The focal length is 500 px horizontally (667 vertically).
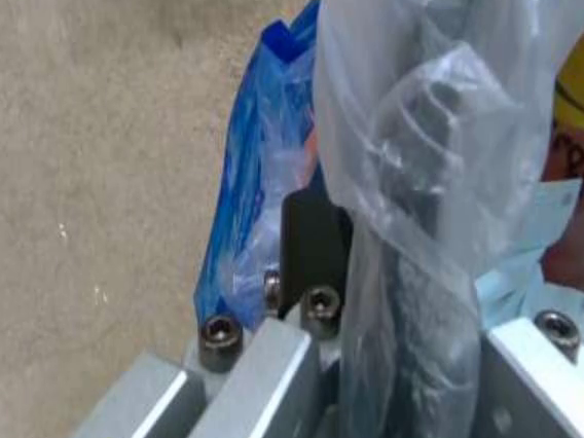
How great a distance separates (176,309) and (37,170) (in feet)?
0.50

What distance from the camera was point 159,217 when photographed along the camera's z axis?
1.537ft

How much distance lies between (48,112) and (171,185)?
0.12m

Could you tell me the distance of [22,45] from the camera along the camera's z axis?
0.46m

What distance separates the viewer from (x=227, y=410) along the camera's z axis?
0.241ft

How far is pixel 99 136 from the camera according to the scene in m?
0.47

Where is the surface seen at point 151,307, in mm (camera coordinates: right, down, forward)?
(-123, 58, 450)

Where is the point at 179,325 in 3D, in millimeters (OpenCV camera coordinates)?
(-99, 70, 453)

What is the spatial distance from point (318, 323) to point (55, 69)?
448 millimetres

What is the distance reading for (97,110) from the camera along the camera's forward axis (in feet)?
1.55

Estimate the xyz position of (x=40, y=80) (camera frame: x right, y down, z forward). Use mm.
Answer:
(-231, -96, 462)

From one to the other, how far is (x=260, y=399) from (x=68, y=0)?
496 mm

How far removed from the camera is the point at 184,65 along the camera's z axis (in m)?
0.51

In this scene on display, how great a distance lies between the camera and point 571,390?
7.3 cm

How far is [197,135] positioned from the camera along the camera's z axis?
498 millimetres

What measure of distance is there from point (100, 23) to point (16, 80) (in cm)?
8.7

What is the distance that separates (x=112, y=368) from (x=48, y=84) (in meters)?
0.20

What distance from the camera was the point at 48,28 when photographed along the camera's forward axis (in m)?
0.47
